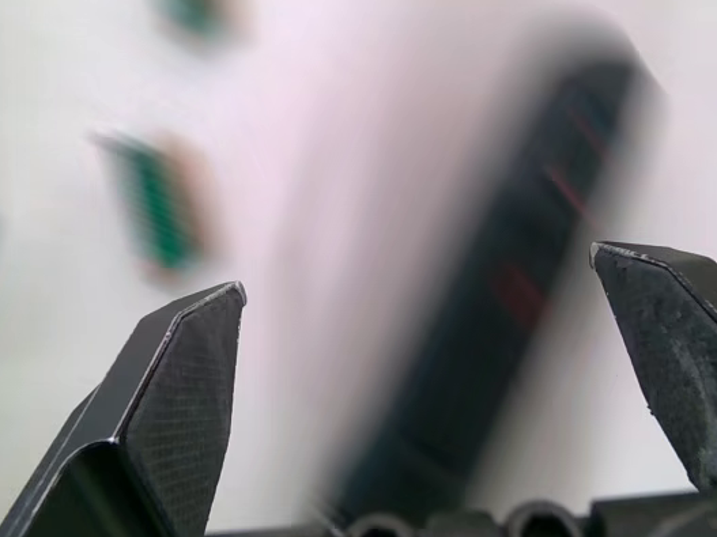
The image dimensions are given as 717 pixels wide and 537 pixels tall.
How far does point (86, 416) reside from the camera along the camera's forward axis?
65mm

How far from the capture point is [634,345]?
3.57 inches

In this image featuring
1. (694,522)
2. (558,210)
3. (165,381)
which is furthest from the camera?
(558,210)

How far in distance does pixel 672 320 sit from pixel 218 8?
0.603 ft

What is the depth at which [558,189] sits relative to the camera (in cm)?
15.4

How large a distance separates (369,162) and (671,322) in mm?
115

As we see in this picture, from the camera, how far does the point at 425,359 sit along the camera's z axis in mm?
155

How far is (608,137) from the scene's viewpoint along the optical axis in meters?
0.153

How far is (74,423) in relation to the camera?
6.5 cm

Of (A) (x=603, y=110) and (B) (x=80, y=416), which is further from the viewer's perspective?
(A) (x=603, y=110)

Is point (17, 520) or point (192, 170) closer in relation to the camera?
point (17, 520)

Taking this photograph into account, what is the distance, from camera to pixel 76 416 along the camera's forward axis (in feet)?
0.217

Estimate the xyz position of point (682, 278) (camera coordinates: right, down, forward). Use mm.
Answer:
(47, 1, 75)

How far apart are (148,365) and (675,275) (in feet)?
0.247

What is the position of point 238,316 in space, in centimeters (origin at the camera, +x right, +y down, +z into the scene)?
(-2.4, 0.9, 10.8)

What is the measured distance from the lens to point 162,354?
73mm

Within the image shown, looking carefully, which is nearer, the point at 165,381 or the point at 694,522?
the point at 694,522

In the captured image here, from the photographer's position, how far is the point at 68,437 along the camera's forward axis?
0.206 ft

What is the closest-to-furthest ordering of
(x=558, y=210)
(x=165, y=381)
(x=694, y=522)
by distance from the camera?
(x=694, y=522) < (x=165, y=381) < (x=558, y=210)

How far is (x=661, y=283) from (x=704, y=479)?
0.091ft

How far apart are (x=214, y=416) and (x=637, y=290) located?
0.073 m

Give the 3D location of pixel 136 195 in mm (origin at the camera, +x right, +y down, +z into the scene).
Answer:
(-79, -26, 189)

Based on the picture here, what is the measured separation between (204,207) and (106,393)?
4.81 inches
